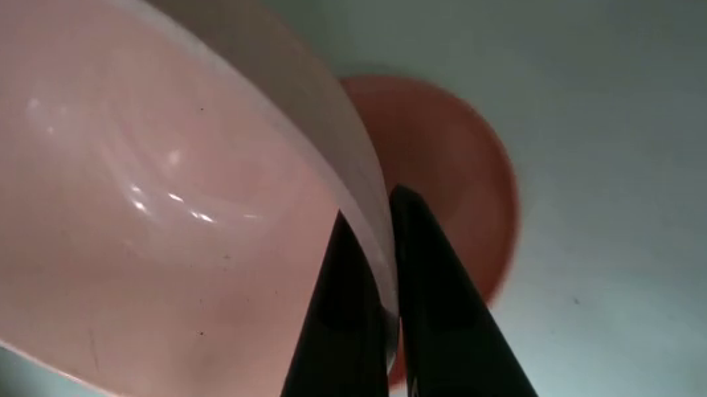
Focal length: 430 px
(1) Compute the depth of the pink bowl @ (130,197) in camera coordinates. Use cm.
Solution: Roughly 15.8 cm
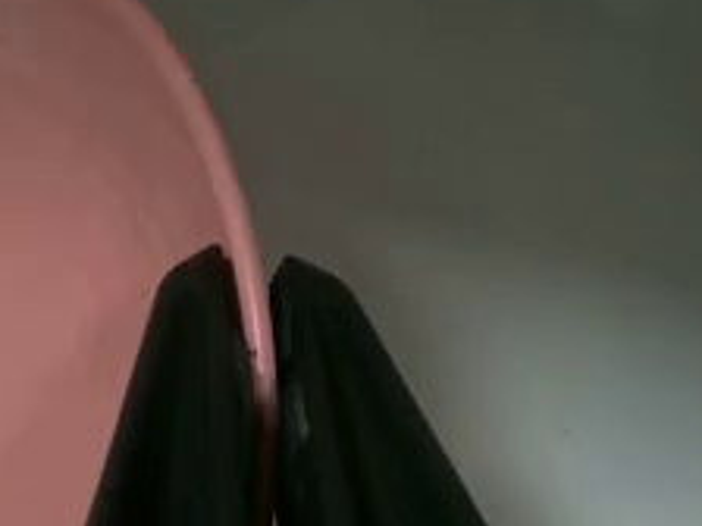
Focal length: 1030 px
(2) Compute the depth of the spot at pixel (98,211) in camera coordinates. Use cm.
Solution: Roughly 14.8 cm
